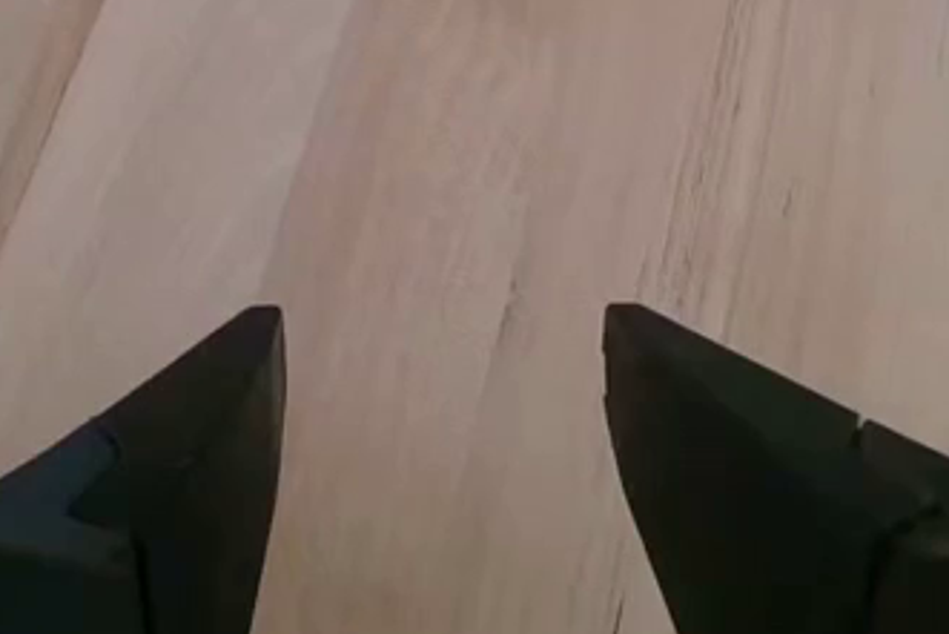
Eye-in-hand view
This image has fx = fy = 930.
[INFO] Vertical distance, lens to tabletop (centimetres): 17
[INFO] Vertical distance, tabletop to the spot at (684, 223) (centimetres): 0
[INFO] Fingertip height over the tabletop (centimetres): 7
